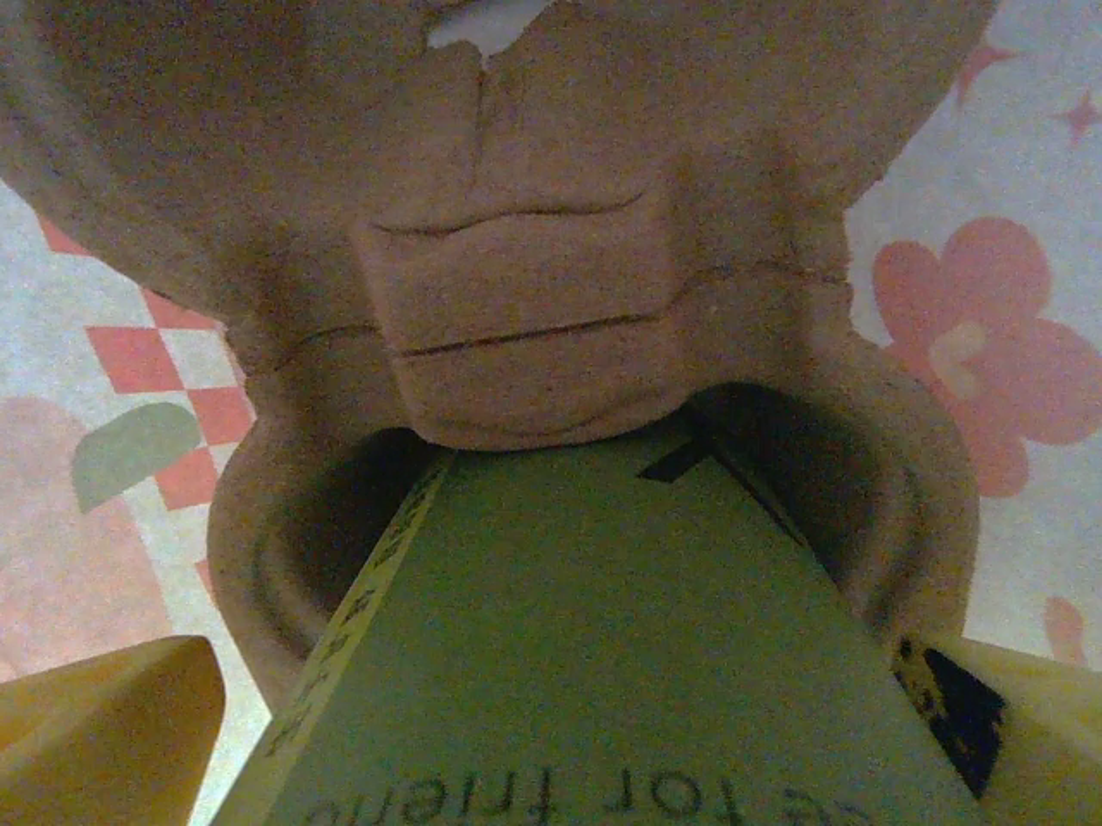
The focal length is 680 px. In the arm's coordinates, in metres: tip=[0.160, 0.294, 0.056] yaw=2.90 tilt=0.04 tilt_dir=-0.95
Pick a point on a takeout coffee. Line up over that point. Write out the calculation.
Takeout coffee: pixel (586, 670)
Spot straight below the gripper: (558, 494)
Gap right in the picture ≈ 0.003 m
Gap up in the picture ≈ 0.024 m (as if seen from straight overhead; perspective puts the point's pixel below the landing spot)
Picture right, in the arm's axes = (cos(yaw), sin(yaw)) = (cos(2.90), sin(2.90)) = (-0.971, 0.239)
Picture up, in the arm's axes = (-sin(yaw), cos(yaw)) = (-0.239, -0.971)
Move = gap right × picture right + gap up × picture up = 0.003 × (-0.971, 0.239) + 0.024 × (-0.239, -0.971) = (-0.009, -0.023) m
Goal = tip + move = (0.160, 0.294) + (-0.009, -0.023) = (0.151, 0.271) m
Distance to move = √((-0.009)² + (-0.023)²) = 0.025 m
Lined up already (within 0.02 m)? 0.025 ≥ 0.02, so no
